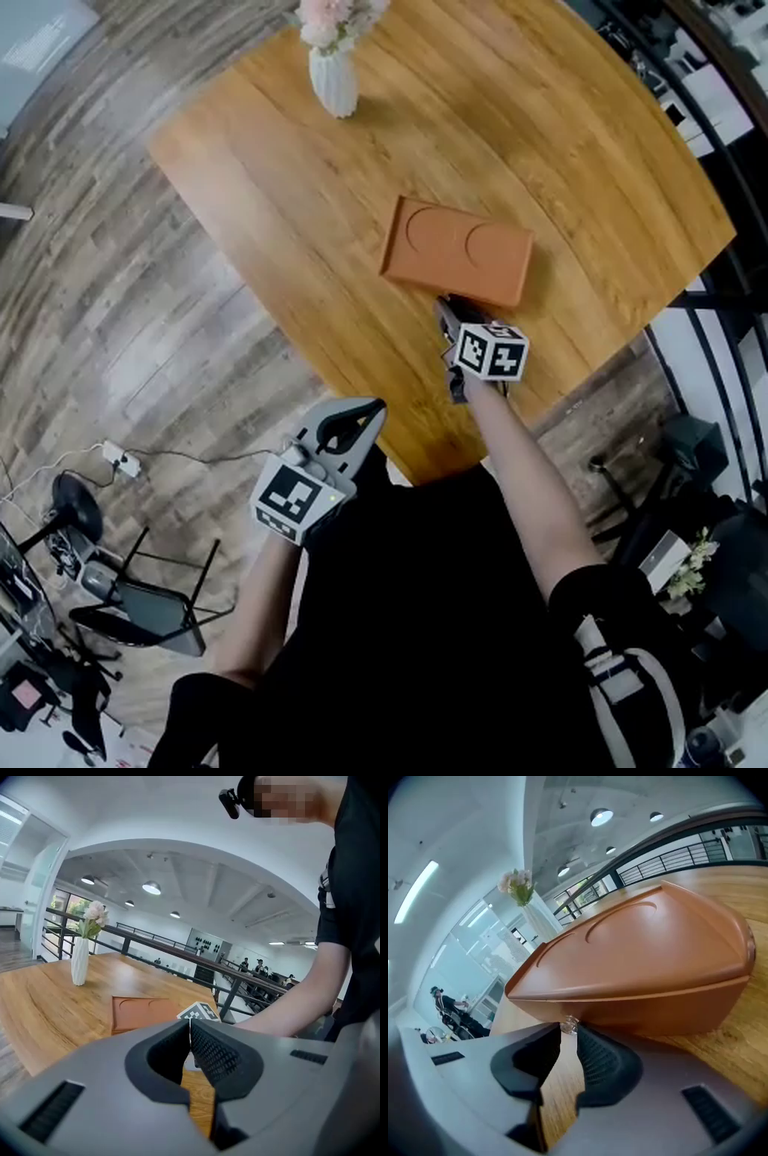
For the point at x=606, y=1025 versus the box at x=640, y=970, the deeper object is the point at x=606, y=1025.
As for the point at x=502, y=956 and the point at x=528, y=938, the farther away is the point at x=528, y=938.
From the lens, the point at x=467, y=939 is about 1.92 m away.
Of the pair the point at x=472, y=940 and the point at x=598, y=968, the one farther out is the point at x=472, y=940.
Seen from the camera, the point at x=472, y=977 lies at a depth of 2.10 m.
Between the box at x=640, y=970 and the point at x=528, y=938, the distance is 4.57 m.
